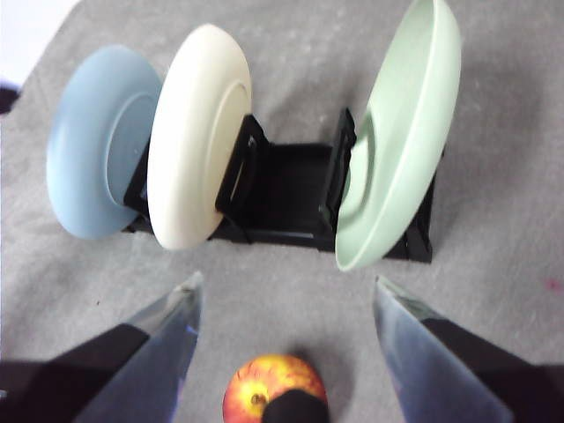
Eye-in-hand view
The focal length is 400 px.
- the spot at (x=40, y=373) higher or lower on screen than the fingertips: Lower
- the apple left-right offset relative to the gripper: Left 0.017 m
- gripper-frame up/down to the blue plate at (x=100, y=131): Up 0.008 m
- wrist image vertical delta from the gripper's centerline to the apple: Down 0.138 m
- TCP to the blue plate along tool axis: 0.256 m
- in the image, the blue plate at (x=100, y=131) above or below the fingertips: Above
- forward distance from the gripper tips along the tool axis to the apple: 0.113 m
